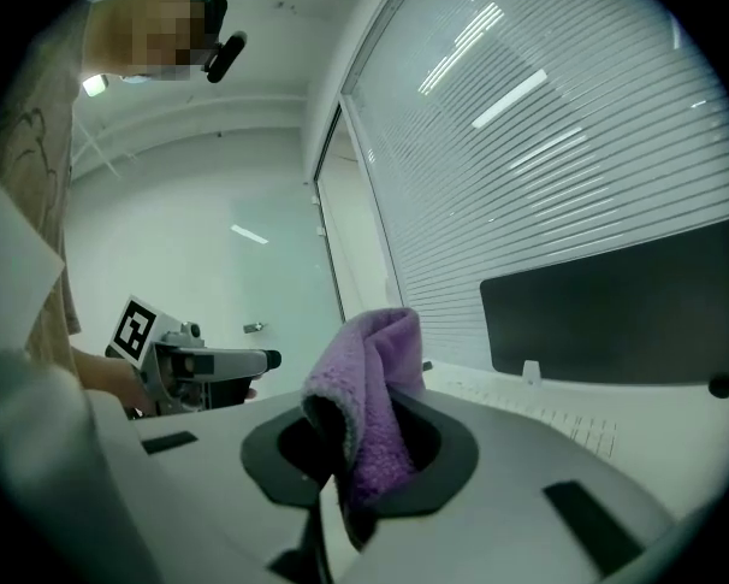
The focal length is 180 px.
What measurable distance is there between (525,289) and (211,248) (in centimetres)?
214.0

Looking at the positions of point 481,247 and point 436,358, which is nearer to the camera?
point 481,247

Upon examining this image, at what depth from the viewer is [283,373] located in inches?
58.74

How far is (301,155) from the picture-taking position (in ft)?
5.80

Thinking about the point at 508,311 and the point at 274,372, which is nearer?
the point at 508,311

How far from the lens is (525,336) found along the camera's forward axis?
320mm

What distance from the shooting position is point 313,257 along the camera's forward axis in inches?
65.22

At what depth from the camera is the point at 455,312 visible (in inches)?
21.30

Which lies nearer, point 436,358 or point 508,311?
point 508,311

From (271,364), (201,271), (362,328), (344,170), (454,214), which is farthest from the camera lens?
(344,170)

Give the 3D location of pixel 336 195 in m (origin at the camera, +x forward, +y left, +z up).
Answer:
(2.182, 0.363, 1.250)

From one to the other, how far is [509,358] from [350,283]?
1.81m

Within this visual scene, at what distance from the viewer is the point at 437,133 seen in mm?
446

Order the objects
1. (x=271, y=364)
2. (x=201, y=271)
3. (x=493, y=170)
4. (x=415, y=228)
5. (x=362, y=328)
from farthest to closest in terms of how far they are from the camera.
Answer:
(x=201, y=271) → (x=415, y=228) → (x=493, y=170) → (x=271, y=364) → (x=362, y=328)

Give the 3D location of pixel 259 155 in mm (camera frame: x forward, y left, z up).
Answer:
(1640, 1217, 1584)

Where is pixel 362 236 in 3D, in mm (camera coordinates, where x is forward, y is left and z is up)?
(2232, 21, 698)

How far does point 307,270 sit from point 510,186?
157.4cm

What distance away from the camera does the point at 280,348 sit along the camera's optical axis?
4.965ft

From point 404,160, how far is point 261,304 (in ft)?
5.04

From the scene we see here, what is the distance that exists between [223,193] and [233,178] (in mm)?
210

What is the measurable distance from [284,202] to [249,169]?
65.9 cm

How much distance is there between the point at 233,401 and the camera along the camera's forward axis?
0.573 ft

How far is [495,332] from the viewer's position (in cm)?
39.0
